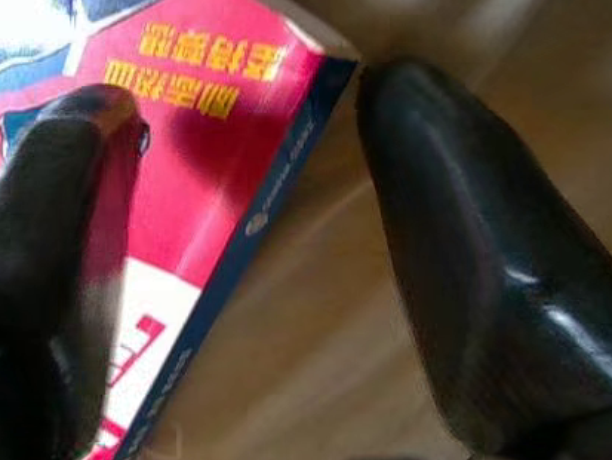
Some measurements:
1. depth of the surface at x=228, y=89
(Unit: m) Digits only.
0.098
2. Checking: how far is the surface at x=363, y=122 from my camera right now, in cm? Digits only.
9.3
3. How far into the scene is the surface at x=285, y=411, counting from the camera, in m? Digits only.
0.141
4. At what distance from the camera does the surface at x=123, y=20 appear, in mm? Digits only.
105
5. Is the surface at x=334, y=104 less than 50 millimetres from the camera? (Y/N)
N
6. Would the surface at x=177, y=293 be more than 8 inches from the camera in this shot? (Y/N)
N
